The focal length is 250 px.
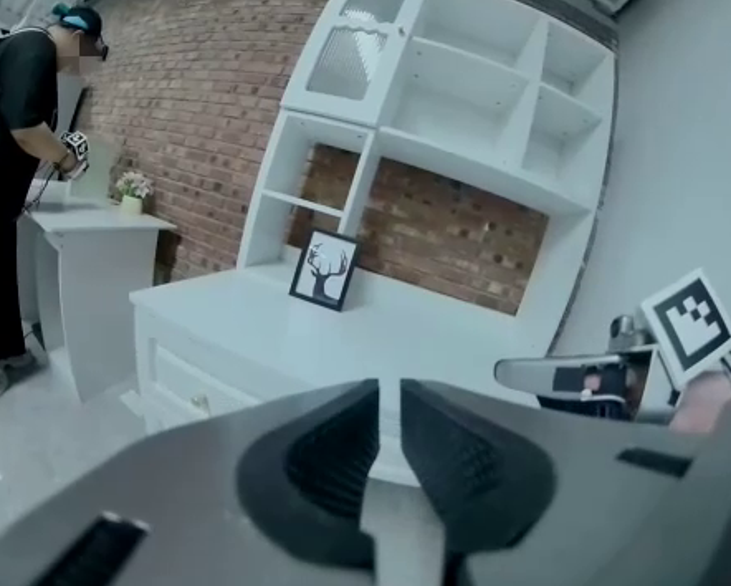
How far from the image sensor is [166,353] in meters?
0.417

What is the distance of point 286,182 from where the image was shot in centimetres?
78.6

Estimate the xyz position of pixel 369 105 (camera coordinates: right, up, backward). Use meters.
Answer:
(0.002, 0.502, -0.559)

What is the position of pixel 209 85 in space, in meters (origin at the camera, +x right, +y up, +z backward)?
(-0.807, 0.986, -0.888)

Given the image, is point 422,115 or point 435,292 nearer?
point 422,115

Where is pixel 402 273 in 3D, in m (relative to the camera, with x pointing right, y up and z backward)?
(0.149, 0.075, -0.990)

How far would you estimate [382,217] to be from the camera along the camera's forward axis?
94.6 cm

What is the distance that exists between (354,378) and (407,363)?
0.462ft

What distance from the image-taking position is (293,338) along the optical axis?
1.587ft

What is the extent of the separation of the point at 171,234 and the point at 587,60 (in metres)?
1.995

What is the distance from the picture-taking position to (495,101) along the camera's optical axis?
663 mm

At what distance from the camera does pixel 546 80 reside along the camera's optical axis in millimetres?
644

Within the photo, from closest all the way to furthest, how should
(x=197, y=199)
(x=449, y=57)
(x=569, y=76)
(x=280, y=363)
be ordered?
(x=280, y=363), (x=449, y=57), (x=569, y=76), (x=197, y=199)

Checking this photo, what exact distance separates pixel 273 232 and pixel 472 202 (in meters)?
0.760

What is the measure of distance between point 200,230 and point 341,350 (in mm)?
1008

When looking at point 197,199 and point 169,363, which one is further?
point 197,199

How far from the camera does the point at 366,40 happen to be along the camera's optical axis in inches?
20.75

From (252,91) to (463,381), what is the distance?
1367 millimetres

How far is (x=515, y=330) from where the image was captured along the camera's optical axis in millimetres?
872

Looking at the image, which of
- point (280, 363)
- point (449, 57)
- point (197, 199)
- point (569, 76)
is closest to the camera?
point (280, 363)

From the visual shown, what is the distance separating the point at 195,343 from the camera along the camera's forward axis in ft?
1.304

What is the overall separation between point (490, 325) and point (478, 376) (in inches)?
17.05

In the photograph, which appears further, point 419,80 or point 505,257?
point 505,257
